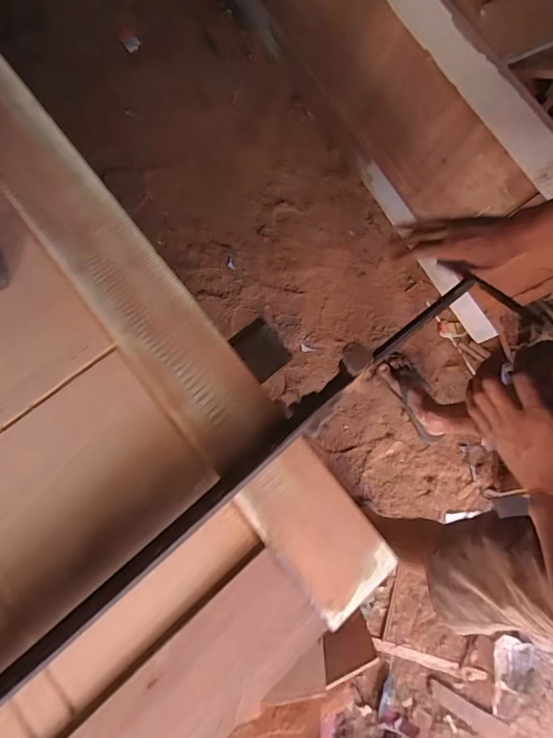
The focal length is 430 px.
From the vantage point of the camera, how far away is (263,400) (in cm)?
52.7

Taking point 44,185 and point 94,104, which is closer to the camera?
point 44,185

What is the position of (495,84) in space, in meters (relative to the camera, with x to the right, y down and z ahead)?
(0.504, -0.651, 0.864)

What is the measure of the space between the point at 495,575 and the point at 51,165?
2.596 ft

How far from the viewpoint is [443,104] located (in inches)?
41.37

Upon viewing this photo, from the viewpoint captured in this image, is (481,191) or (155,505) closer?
(155,505)

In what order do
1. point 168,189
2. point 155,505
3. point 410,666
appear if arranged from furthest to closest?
point 168,189 > point 410,666 > point 155,505

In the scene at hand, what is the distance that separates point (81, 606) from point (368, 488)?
934mm

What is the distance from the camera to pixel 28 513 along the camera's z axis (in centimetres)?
50.5

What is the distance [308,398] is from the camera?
52.6 centimetres

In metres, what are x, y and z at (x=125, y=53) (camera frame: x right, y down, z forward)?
(-0.599, -1.251, 1.486)

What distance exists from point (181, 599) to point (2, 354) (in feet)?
1.12

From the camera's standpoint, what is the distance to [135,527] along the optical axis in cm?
50.5

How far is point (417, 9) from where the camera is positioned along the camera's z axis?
93.3 cm

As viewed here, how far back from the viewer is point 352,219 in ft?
4.57

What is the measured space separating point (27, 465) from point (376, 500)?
0.99m

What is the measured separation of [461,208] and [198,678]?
1.12 metres

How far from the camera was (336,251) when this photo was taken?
4.491 feet

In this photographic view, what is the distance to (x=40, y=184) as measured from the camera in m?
0.52

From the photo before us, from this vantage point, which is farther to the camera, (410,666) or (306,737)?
(410,666)

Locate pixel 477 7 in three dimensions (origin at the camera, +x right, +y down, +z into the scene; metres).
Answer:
(0.519, -0.928, 0.935)

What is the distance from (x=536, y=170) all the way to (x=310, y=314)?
71.3cm

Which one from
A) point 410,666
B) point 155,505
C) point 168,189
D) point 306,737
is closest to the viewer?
point 155,505
